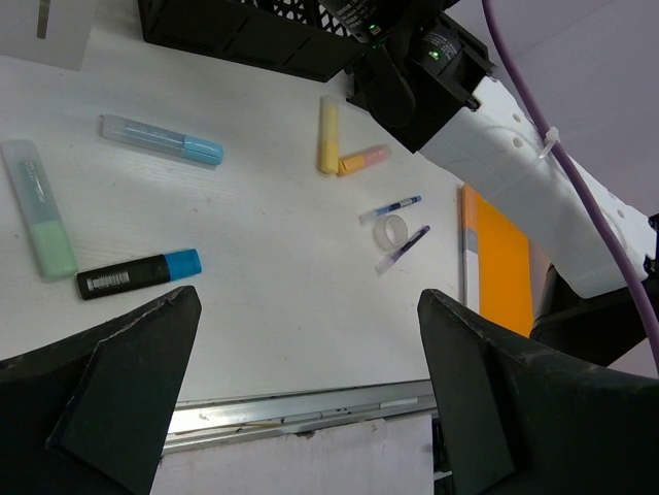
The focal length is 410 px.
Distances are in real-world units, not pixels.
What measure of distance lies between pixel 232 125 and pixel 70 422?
43.5 centimetres

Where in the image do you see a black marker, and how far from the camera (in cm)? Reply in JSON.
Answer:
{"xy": [124, 276], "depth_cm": 35.3}

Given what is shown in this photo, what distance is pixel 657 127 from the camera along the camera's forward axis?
2.342 ft

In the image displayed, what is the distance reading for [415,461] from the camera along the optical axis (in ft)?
1.754

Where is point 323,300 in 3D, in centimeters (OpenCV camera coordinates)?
(0.3, 6.1, 49.9)

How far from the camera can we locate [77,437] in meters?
0.079

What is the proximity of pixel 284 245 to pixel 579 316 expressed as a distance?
302 millimetres

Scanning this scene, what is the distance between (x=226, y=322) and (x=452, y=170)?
0.264 meters

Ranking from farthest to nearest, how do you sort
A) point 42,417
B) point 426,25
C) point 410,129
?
point 410,129 > point 426,25 > point 42,417

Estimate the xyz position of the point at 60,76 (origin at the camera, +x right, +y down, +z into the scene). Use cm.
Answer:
(-24.0, -16.0, 36.7)

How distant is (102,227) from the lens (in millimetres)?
363

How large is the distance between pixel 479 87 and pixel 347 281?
303mm

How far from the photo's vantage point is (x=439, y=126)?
0.279m

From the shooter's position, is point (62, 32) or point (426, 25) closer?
point (426, 25)

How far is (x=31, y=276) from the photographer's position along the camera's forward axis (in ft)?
1.061

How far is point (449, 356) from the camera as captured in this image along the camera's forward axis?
11.4 cm

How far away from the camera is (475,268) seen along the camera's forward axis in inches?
27.30

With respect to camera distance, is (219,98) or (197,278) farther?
(219,98)
